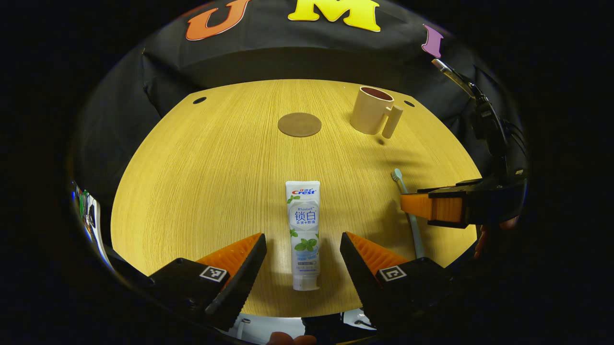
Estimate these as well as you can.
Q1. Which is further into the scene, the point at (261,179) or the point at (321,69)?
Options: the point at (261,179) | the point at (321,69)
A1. the point at (321,69)

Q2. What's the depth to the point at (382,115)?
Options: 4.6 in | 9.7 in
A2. 9.7 in

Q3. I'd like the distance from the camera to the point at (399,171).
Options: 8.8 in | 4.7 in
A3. 8.8 in

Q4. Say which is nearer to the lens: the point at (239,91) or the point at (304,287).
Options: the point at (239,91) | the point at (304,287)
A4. the point at (304,287)

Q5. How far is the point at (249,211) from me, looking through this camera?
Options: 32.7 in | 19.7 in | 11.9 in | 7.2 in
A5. 7.2 in

